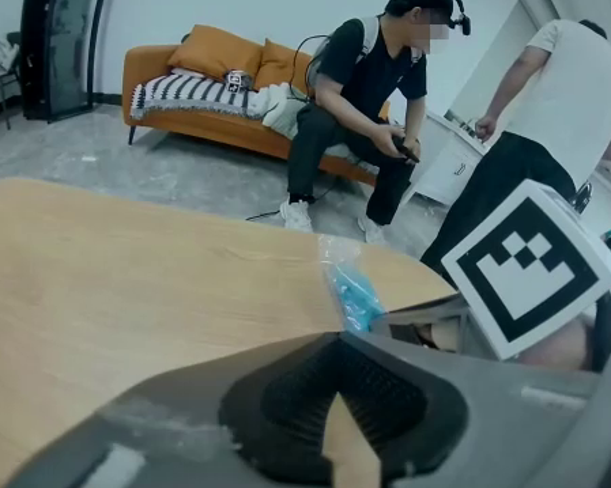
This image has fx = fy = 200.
What's the camera's distance to the orange sofa located at column 217, row 128 in centimetres? Number only.
=> 89.4
From where the camera sits, does the spot at pixel column 259, row 53 lie nearer than the spot at pixel column 306, row 169? True or false?
=> False
Is the spot at pixel column 478, row 298 nearer the camera than the spot at pixel column 159, row 188, or is it the reverse?
=> spot at pixel column 478, row 298
Looking at this photo, is the spot at pixel column 255, row 50 farther from the camera than the spot at pixel column 429, row 360? True or false?
=> True
Find the depth of the spot at pixel column 159, row 350. In centimetres, please. Number only.
=> 15.0
The orange sofa located at column 217, row 128 from the spot at pixel column 306, row 169, distance in centimetres? Number only.
=> 55.3
